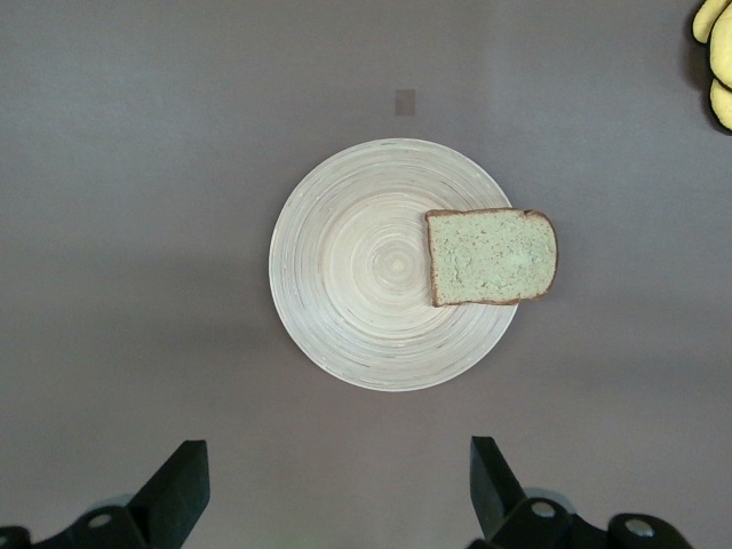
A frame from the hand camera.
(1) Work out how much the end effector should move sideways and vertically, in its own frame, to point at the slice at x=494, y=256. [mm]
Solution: 152 mm right, then 58 mm up
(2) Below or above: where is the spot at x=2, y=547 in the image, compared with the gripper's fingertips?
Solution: below
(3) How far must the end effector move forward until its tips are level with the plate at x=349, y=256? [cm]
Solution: roughly 39.4 cm
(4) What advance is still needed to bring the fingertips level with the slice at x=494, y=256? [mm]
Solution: roughly 347 mm
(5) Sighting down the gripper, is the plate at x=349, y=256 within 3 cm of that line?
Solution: no
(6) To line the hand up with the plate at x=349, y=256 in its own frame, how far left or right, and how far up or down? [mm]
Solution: 16 mm left, then 56 mm up
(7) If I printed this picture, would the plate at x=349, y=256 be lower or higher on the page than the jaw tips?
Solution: higher
